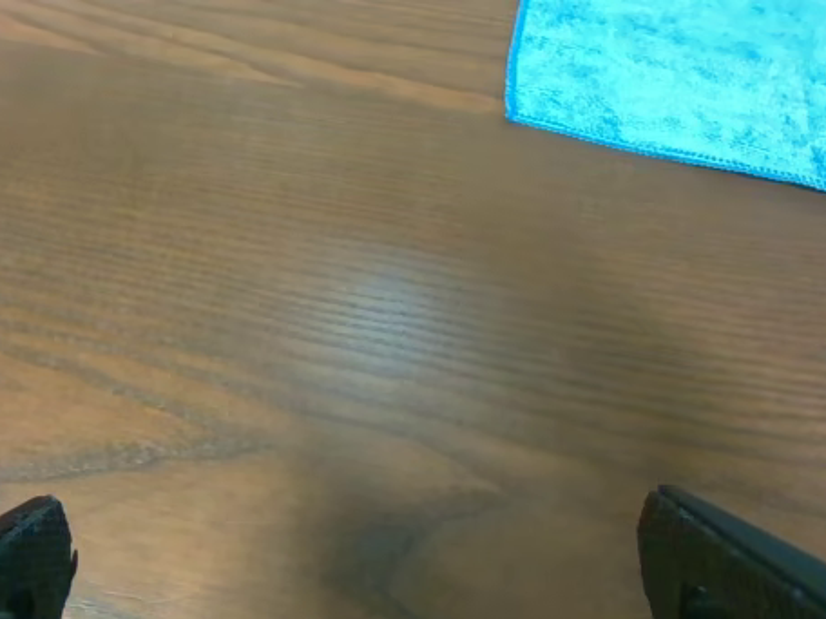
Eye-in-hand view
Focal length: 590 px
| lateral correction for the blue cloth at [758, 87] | Right. |
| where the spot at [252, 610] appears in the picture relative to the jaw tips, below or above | Below. |
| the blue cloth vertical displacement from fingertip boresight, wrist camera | 0.06 m up. |
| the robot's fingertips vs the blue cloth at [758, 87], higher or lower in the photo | Lower. |
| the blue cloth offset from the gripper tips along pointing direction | 0.25 m. |
